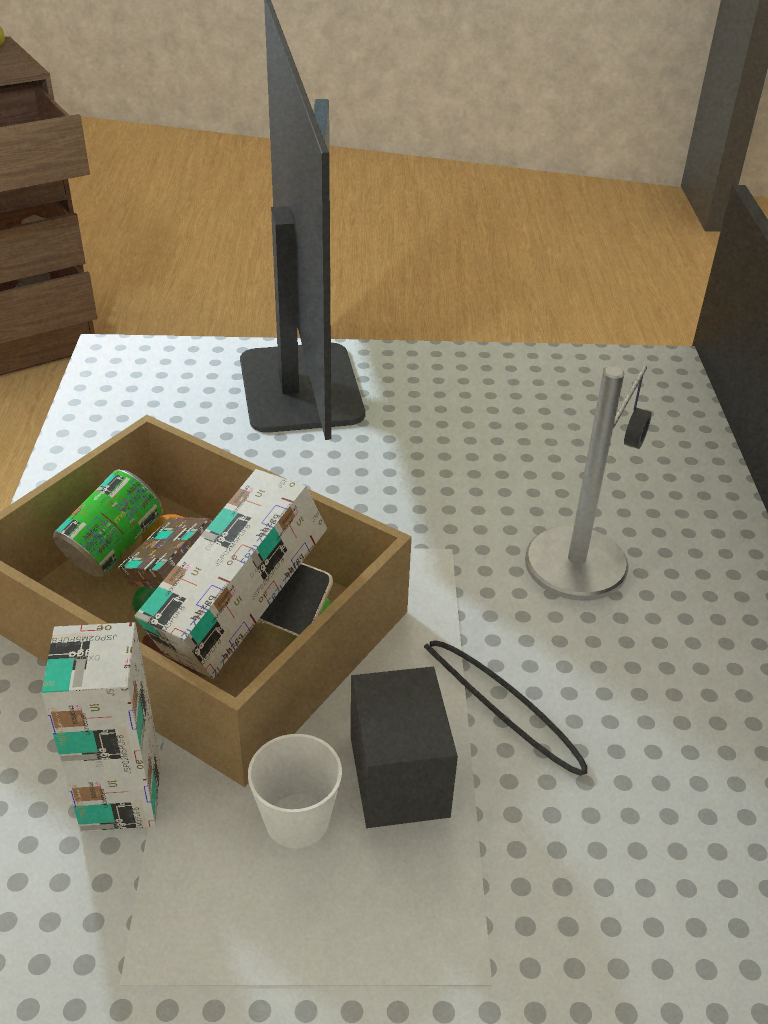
Give me the range from the camera to the box located at (232, 572). Measure in meters. 1.05 m
How much is the distance from the box located at (232, 572) to the spot at pixel (341, 584), in meters? 0.25 m
If I'm looking through this camera, how far away is the spot at pixel (341, 584), in meters? 1.28 m
What's the spatial distance between the spot at pixel (315, 971) and the spot at pixel (387, 431), in meters? 0.80 m
Tell me the distance between the camera and the spot at pixel (356, 227). Measure in meters. 3.58 m
So how far away from us is the spot at pixel (482, 680) in this picture, in meters? 1.17 m
